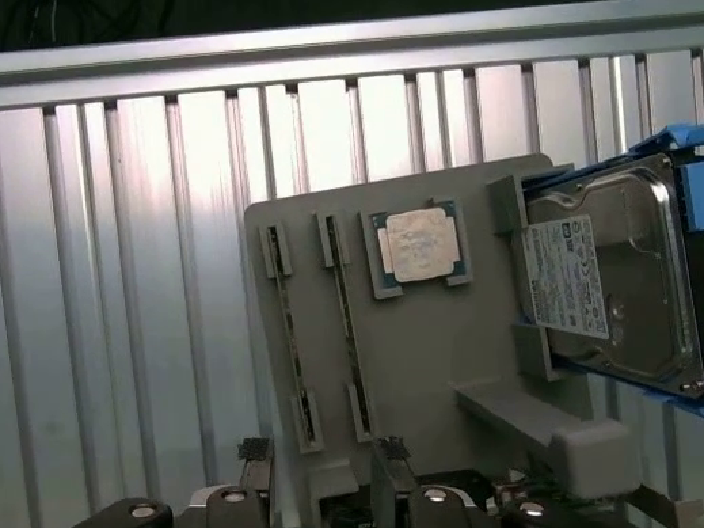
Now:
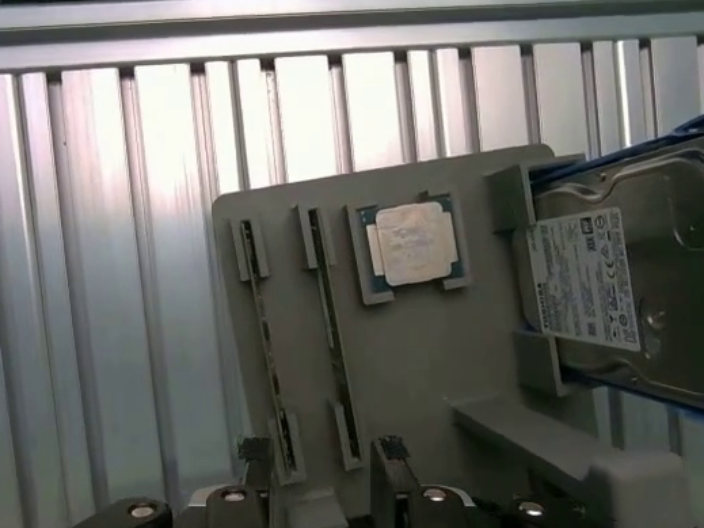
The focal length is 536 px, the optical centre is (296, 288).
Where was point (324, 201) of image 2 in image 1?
[340, 208]
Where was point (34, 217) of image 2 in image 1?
[94, 222]
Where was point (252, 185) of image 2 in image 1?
[279, 193]
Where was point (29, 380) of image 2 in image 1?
[90, 361]
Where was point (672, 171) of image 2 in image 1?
[625, 185]
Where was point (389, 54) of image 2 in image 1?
[400, 76]
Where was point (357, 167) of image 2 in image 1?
[371, 177]
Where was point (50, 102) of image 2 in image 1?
[108, 126]
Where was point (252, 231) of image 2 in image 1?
[278, 235]
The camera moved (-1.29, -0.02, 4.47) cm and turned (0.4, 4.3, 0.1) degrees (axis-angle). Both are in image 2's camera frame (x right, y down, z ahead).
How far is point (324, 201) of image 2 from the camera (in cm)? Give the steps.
Match in image 1: (340, 208)
Lens distortion: small
With the camera's turn undone = (340, 208) rotated by (-0.4, -4.3, -0.1) degrees = (300, 212)
Shift in x = 300 - 324 = -24 px
Pixels from centre = 300 - 296 = 4 px
Depth = (focal length * move right - pixels from centre * move ahead) / shift = (536 * (-1.29) - 4 * 4.47) / (-24) = (-691.44 - 17.88) / (-24) = -709.32 / (-24) = 29.6 cm
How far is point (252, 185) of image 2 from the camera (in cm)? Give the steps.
Match in image 1: (279, 193)
Lens distortion: small
With the camera's turn undone = (279, 193) rotated by (-0.4, -4.3, -0.1) degrees = (238, 196)
Shift in x = 238 - 252 = -14 px
Pixels from centre = 238 - 296 = -58 px
Depth = (focal length * move right - pixels from centre * move ahead) / shift = (536 * (-1.29) - (-58) * 4.47) / (-14) = (-691.44 - (-259.26)) / (-14) = -432.18 / (-14) = 30.9 cm
